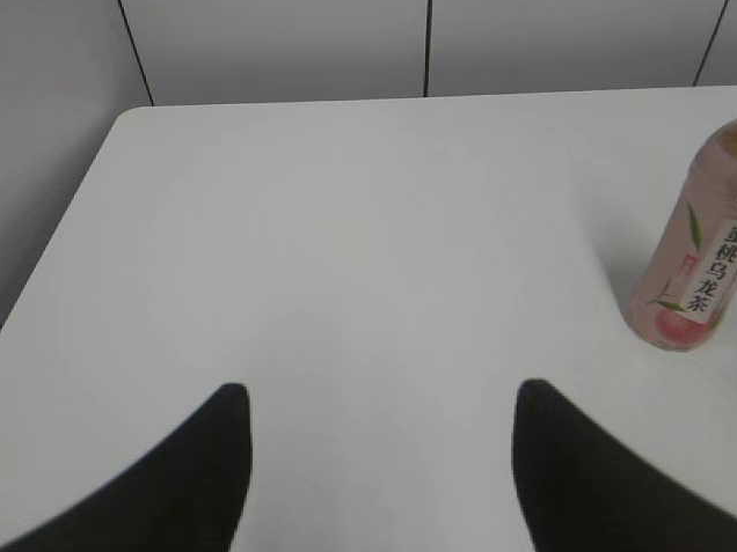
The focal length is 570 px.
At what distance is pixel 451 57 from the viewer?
776 mm

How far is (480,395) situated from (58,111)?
0.530 m

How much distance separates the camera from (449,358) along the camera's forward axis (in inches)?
17.53

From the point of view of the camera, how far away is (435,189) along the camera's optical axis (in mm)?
593

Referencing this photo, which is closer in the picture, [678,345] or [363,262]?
[678,345]

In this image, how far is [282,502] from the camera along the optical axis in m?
0.371

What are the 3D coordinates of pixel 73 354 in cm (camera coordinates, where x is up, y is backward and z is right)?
(-6.2, -45.5, -23.2)

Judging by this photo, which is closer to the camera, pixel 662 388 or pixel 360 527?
pixel 360 527

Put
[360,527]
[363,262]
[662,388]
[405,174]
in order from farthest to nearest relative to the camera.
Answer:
[405,174]
[363,262]
[662,388]
[360,527]

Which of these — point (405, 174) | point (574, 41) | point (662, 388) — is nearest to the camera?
point (662, 388)

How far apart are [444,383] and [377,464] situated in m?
0.080

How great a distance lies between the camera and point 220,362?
17.54 inches

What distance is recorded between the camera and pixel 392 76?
79.1 cm

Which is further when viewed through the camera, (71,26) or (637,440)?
(71,26)

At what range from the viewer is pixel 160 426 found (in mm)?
409

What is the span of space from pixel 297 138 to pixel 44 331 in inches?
13.21

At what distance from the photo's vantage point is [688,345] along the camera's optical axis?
17.24 inches

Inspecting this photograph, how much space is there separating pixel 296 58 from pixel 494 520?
630 mm

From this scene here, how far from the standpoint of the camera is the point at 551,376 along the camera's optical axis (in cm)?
43.2

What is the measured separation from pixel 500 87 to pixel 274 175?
15.17 inches

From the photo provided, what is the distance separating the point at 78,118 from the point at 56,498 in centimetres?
44.3

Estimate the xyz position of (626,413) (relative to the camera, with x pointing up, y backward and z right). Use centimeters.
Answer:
(-9.7, -41.0, 18.3)

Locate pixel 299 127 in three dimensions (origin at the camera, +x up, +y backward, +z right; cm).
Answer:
(17.8, -68.0, -8.3)
